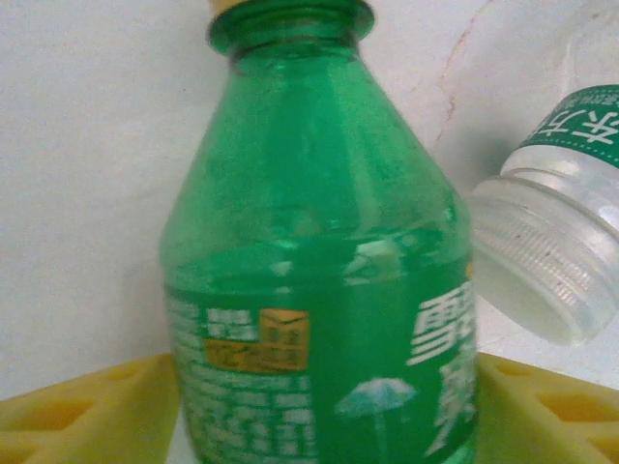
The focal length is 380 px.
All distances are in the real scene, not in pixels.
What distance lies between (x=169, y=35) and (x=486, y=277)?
99mm

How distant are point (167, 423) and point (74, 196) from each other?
0.203ft

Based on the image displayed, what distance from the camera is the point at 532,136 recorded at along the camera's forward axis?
0.089 m

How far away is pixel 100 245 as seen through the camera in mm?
101

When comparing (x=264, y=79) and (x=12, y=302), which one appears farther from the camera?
(x=12, y=302)

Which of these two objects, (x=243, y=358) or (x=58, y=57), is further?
(x=58, y=57)

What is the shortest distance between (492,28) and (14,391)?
0.170 m

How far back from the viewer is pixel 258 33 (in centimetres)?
6.8

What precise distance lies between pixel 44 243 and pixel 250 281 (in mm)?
78

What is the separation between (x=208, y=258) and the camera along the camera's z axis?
0.055 m

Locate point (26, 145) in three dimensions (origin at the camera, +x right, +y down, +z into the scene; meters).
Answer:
(-0.072, -0.022, 0.096)

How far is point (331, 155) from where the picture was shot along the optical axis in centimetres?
5.7

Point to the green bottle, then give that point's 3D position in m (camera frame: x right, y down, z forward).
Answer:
(309,290), at (0.000, 0.008, 0.050)

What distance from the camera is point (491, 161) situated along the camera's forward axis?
0.384 ft

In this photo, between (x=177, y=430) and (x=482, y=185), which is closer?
(x=482, y=185)

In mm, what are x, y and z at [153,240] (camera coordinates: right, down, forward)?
(-43, 2, 103)

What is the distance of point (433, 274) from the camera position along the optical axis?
0.177 ft

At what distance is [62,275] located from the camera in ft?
0.330
